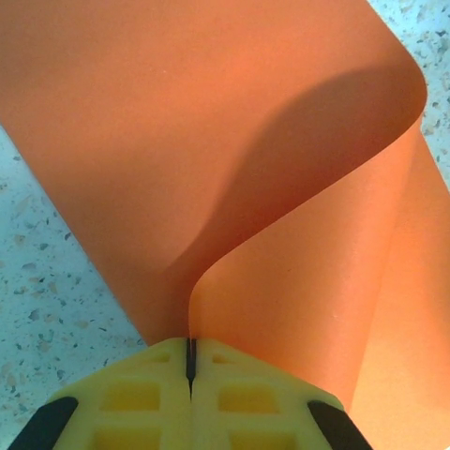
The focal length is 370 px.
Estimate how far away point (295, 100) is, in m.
0.094
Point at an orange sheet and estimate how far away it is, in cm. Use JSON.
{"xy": [223, 147], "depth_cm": 9.3}
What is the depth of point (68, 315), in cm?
9.3
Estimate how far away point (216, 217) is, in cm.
9.5
